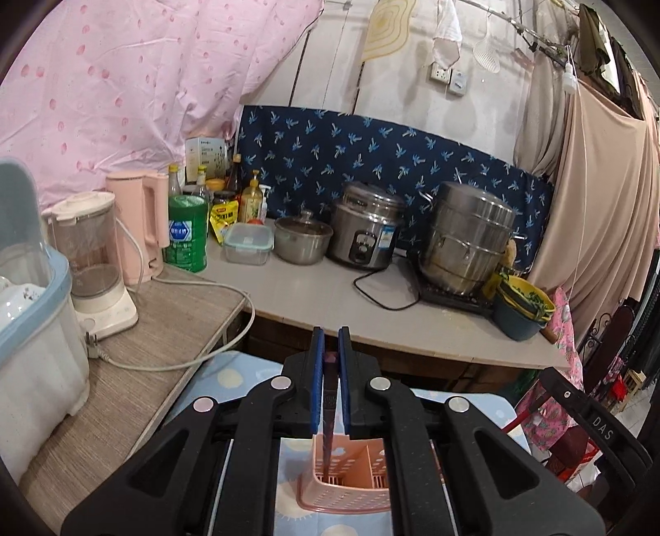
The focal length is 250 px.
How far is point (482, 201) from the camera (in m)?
0.594
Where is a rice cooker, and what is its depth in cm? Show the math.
Location: (367, 216)
Opposite edges: (332, 214), (397, 237)
Size in pixels = √((397 − 332)² + (237 − 214)²) = 69 px
Real size ≈ 22.4 cm
Depth = focal length × real size ÷ size in pixels = 250 × 22.4 ÷ 69 = 81.2 cm
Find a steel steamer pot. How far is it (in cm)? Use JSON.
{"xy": [468, 237], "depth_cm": 63.9}
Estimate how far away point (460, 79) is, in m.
0.785
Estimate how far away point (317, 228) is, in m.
0.778
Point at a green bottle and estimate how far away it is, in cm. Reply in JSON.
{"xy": [189, 211], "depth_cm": 51.8}
